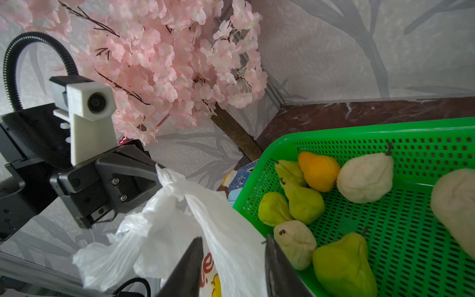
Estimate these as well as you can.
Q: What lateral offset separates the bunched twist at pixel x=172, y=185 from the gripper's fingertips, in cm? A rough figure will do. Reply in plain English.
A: From here, 5 centimetres left.
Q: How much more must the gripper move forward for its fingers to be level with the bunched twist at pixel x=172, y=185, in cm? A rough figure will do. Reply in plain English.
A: 6 centimetres ahead.
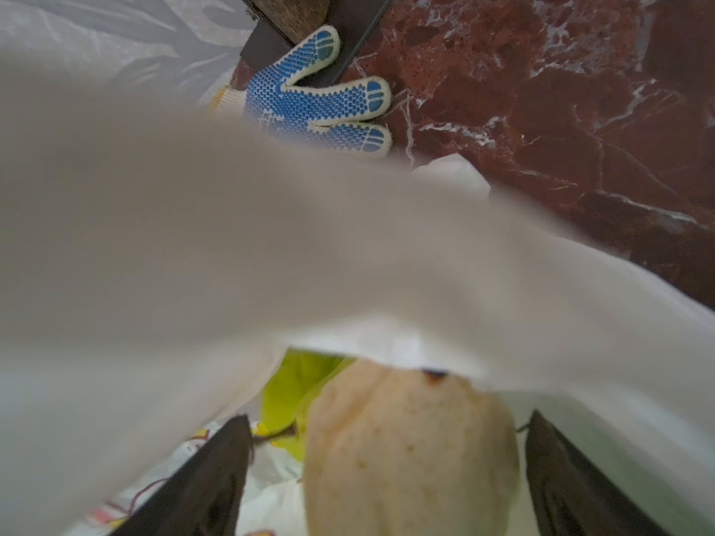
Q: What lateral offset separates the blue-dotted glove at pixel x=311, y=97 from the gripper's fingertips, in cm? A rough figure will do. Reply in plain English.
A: From here, 6 centimetres left.
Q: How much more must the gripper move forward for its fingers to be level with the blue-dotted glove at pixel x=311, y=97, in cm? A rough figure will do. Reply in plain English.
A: 24 centimetres ahead.
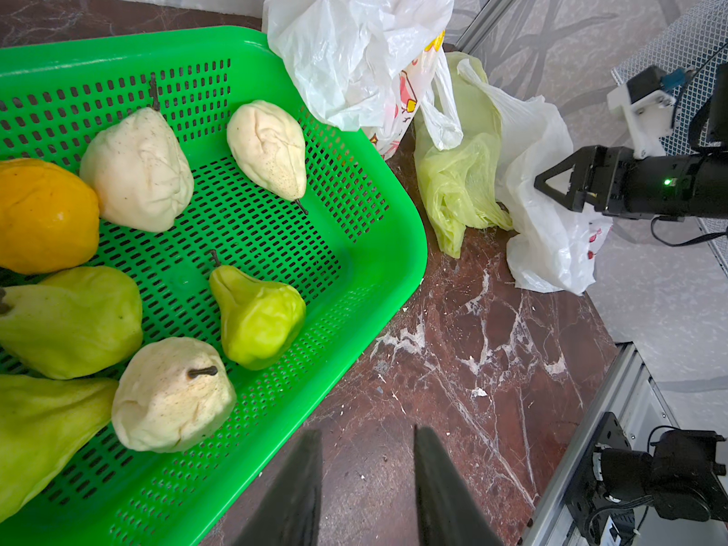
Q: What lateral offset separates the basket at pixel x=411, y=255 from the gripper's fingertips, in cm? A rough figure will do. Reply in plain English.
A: From here, 4 centimetres right.
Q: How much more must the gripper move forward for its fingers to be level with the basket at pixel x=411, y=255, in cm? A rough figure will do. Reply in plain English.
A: 21 centimetres ahead.
